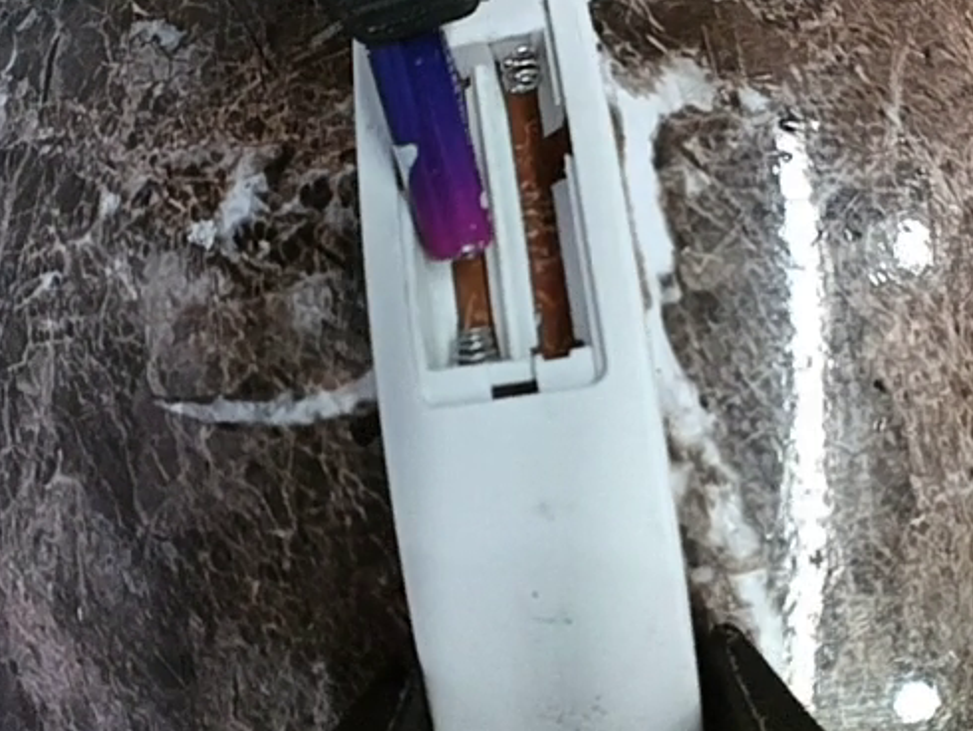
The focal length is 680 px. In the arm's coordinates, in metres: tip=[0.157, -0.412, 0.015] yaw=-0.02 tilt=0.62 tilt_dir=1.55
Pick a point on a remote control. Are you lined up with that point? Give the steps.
Remote control: pixel (547, 575)
Spot straight below the gripper: (575, 659)
Gap right in the picture ≈ -0.003 m
Gap up in the picture ≈ 0.017 m
Picture right, in the arm's axes = (cos(yaw), sin(yaw)) = (cos(-0.02), sin(-0.02)) = (1.000, -0.020)
Picture up, in the arm's axes = (-sin(yaw), cos(yaw)) = (0.020, 1.000)
Move = gap right * picture right + gap up * picture up = -0.003 * (1.000, -0.020) + 0.017 * (0.020, 1.000) = (-0.003, 0.017) m
Goal = tip + move = (0.157, -0.412) + (-0.003, 0.017) = (0.154, -0.395) m
Length of the move = sqrt((-0.003)^2 + 0.017^2) = 0.017 m
Lined up (within 0.02 m)? 0.017 < 0.02, so yes
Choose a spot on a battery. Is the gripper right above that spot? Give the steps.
Battery: pixel (431, 147)
Spot straight below the gripper: (575, 659)
Gap right in the picture ≈ -0.015 m
Gap up in the picture ≈ 0.069 m
Picture right, in the arm's axes = (cos(yaw), sin(yaw)) = (cos(-0.02), sin(-0.02)) = (1.000, -0.020)
Picture up, in the arm's axes = (-sin(yaw), cos(yaw)) = (0.020, 1.000)
Move = gap right * picture right + gap up * picture up = -0.015 * (1.000, -0.020) + 0.069 * (0.020, 1.000) = (-0.014, 0.069) m
Goal = tip + move = (0.157, -0.412) + (-0.014, 0.069) = (0.143, -0.343) m
Length of the move = sqrt((-0.014)^2 + 0.069^2) = 0.070 m
Lined up (within 0.02 m)? 0.070 >= 0.02, so no
